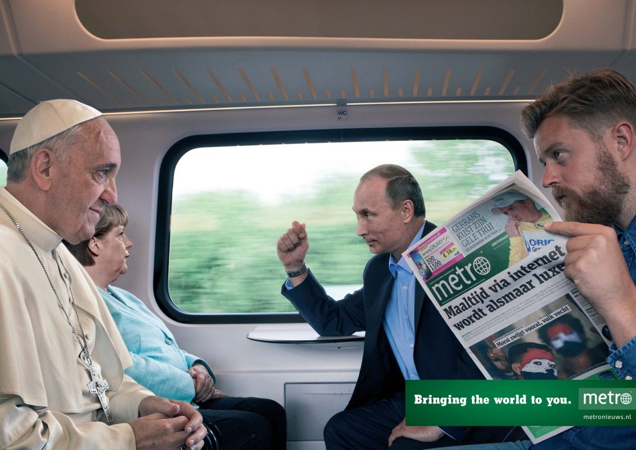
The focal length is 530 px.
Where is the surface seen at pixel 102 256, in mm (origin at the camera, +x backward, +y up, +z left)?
(-2863, -171, 1163)

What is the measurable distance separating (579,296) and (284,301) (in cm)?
224

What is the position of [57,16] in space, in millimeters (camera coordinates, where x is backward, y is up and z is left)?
(-2252, 885, 1105)

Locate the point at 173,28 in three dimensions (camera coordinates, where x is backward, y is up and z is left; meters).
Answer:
(-2.29, 0.85, 0.62)

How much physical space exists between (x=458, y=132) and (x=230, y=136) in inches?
57.4

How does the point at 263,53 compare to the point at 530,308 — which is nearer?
the point at 530,308

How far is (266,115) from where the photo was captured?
3322 millimetres

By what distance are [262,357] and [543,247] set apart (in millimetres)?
2228

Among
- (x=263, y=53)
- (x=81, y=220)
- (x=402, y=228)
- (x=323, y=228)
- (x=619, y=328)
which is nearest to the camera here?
(x=619, y=328)

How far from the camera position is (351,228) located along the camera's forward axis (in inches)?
133

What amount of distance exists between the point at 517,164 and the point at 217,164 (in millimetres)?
1922

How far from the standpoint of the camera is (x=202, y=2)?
2.23 metres

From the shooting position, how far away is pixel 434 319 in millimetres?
2559

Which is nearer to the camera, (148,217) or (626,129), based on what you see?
(626,129)

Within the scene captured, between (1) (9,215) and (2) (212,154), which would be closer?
(1) (9,215)

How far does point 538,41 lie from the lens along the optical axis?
2.33m

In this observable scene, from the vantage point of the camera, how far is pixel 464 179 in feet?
11.0

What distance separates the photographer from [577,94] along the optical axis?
5.09 ft

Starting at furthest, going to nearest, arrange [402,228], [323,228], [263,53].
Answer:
[323,228] > [402,228] > [263,53]

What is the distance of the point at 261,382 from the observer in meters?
3.24

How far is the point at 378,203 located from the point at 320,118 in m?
0.75

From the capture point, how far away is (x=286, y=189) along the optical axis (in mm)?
3432

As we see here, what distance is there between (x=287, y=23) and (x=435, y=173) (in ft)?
4.93
